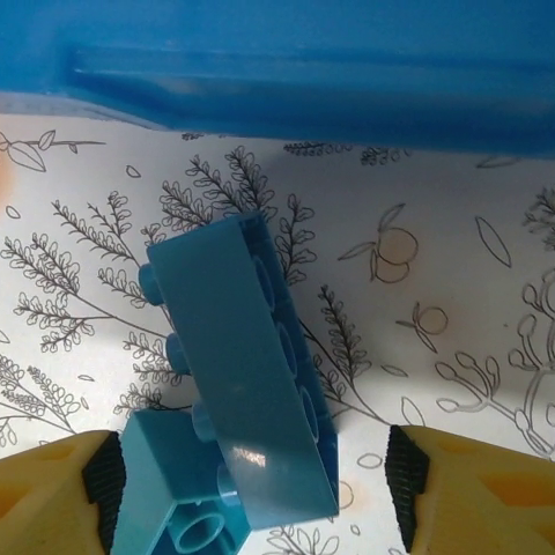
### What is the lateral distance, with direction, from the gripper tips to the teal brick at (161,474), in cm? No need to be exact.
Roughly 2cm left for the teal brick at (161,474).

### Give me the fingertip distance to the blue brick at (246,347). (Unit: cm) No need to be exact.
It's 2cm.

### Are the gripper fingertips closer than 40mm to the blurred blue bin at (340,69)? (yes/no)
No.

